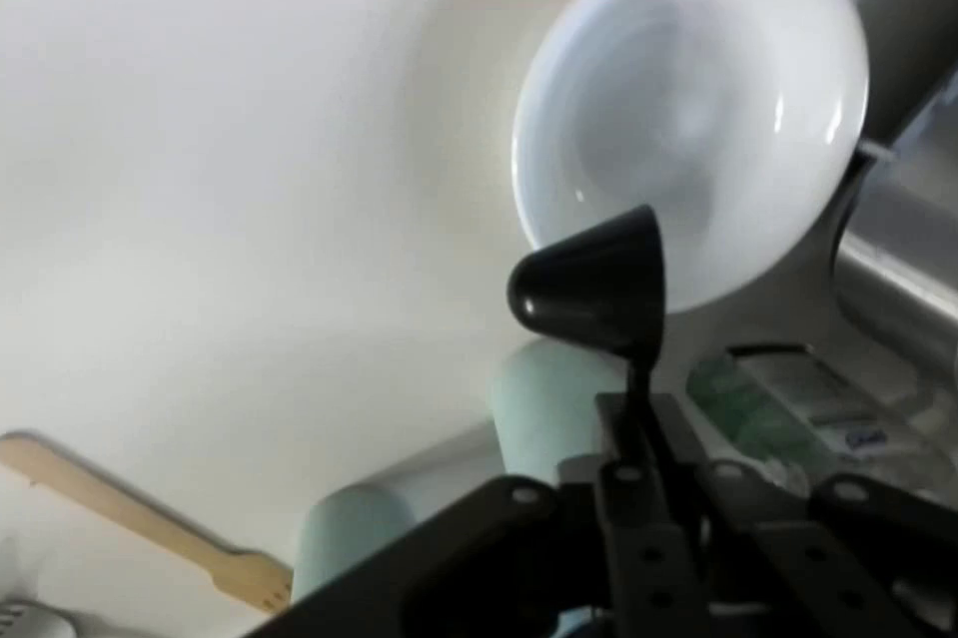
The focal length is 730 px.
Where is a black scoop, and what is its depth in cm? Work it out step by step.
Location: (596, 285)
Edge pixels: (570, 342), (653, 212)
Span in pixels = √((653 − 570)² + (342 − 212)²) = 154 px
Physical span ≈ 3.4 cm
Distance = focal length × physical span / span in pixels = 730 × 3.4 / 154 = 16.1 cm
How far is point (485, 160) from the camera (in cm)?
27.8
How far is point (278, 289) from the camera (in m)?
0.282
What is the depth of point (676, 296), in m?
0.308
